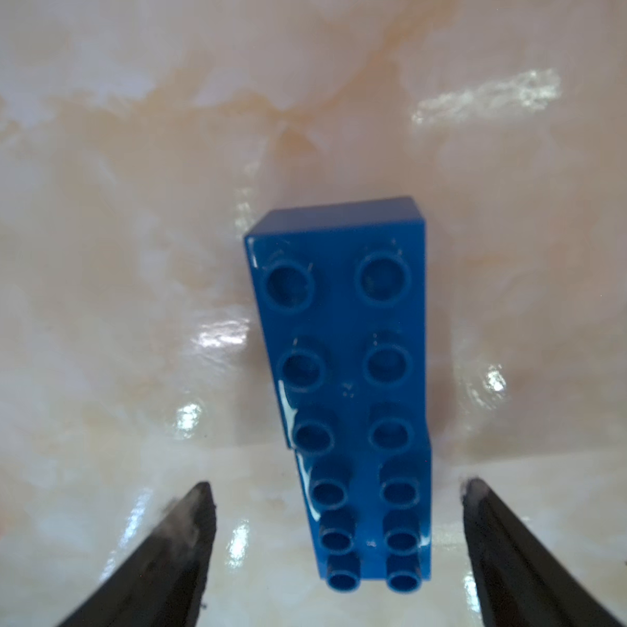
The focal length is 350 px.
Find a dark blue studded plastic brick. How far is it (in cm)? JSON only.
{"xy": [338, 266], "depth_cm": 6.2}
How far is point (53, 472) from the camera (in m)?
0.12
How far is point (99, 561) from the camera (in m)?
0.14
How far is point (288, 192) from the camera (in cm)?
7.8
